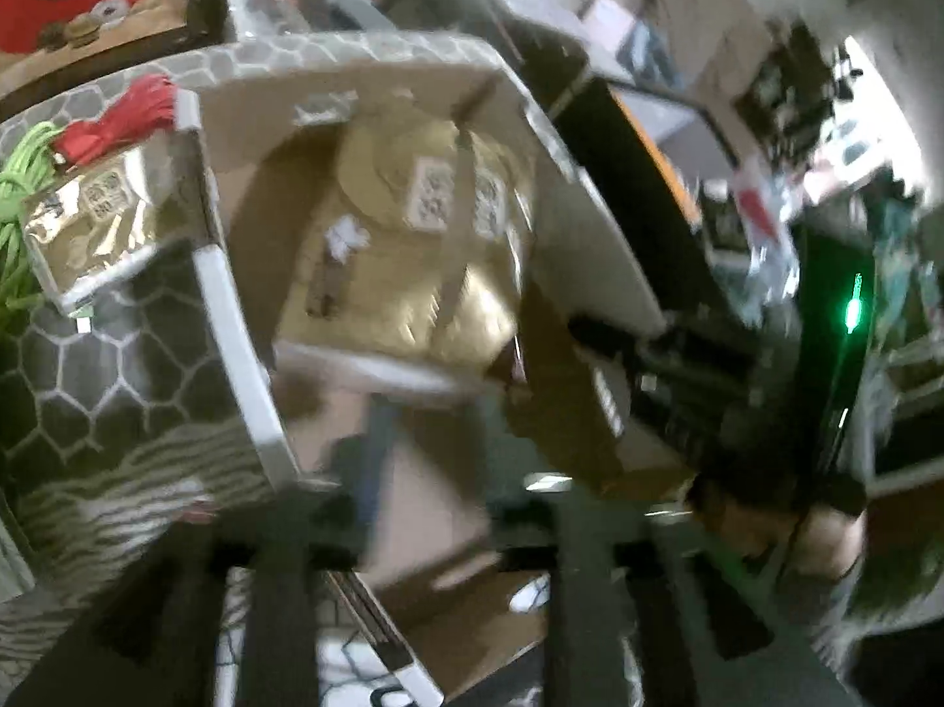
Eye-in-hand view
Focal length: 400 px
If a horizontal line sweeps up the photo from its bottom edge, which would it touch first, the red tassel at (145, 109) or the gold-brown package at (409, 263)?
the gold-brown package
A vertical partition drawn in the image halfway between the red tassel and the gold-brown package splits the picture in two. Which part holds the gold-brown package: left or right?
right
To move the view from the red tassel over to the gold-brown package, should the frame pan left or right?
right
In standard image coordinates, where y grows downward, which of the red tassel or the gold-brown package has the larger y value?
the gold-brown package
